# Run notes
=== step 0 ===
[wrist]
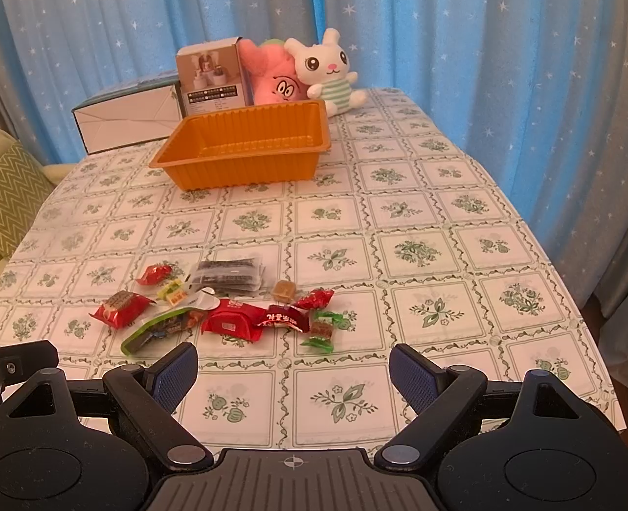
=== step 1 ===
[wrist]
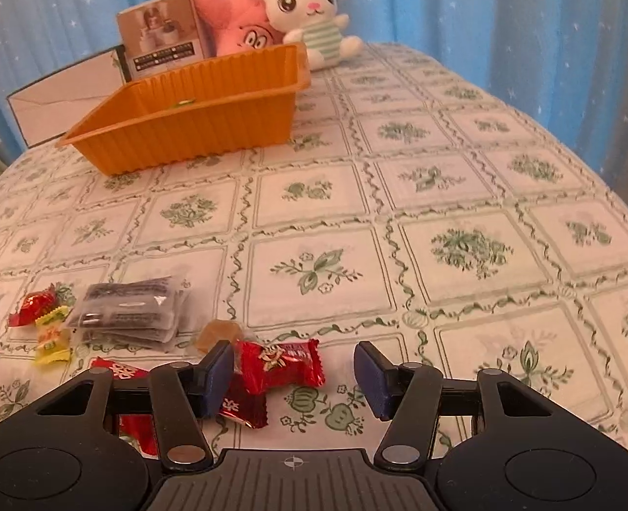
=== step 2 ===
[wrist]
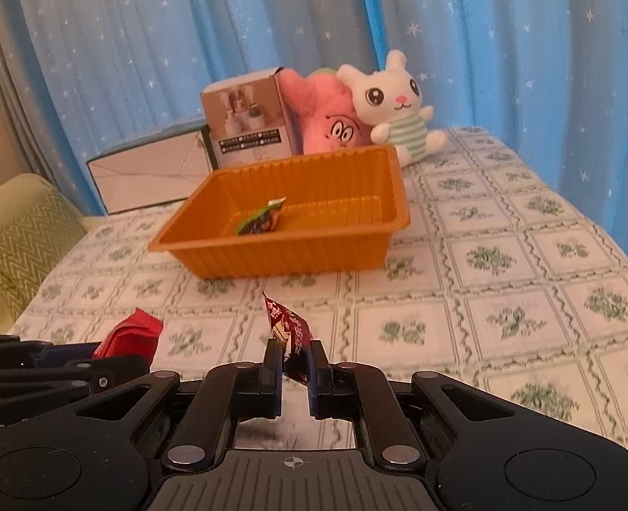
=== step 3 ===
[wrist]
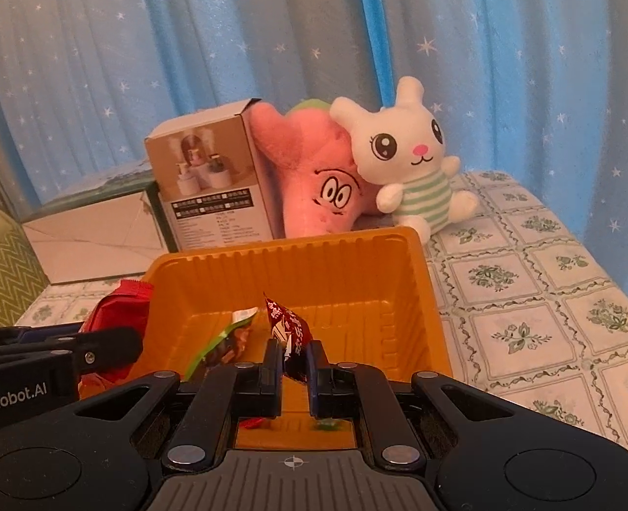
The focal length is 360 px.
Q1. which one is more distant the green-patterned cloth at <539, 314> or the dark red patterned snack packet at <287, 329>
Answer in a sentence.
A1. Of the green-patterned cloth at <539, 314> and the dark red patterned snack packet at <287, 329>, the more remote from the camera is the green-patterned cloth.

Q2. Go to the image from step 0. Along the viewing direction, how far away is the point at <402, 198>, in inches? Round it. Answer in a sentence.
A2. The camera sees the point at <402, 198> at a depth of 20 inches.

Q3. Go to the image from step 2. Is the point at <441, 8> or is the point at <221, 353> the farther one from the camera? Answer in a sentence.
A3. Measured from the camera, the farther of the point at <441, 8> and the point at <221, 353> is the point at <441, 8>.

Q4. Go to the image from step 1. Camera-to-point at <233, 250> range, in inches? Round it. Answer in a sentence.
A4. By my estimate, the point at <233, 250> is 10 inches from the camera.

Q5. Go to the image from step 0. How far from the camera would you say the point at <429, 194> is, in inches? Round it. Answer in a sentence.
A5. The distance between the camera and the point at <429, 194> comes out to 20 inches.

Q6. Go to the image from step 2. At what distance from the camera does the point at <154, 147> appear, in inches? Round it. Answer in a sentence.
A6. The image puts the point at <154, 147> at a depth of 24 inches.

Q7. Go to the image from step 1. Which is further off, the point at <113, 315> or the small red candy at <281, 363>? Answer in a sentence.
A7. Between the point at <113, 315> and the small red candy at <281, 363>, the object deeper in the scene is the point at <113, 315>.

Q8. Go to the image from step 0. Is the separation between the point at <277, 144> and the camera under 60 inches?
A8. Yes.

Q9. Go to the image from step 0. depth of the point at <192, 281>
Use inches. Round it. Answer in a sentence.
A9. The depth of the point at <192, 281> is 15 inches.

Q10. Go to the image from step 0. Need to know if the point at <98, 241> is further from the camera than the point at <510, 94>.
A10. No.

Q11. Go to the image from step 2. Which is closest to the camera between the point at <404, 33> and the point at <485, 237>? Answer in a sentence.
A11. Of the point at <404, 33> and the point at <485, 237>, the one in front from the camera's view is the point at <485, 237>.

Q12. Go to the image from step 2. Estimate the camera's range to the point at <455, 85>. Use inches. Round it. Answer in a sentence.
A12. Looking through the camera, the point at <455, 85> is about 26 inches away.

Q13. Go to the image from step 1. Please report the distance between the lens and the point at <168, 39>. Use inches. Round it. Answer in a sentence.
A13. The camera is separated from the point at <168, 39> by 20 inches.

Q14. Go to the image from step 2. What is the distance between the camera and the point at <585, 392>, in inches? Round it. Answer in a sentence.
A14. From where the picture was taken, the point at <585, 392> is about 8 inches away.

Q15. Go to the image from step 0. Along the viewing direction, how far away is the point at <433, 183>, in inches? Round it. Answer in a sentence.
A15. Measured from the camera, the point at <433, 183> is 21 inches away.

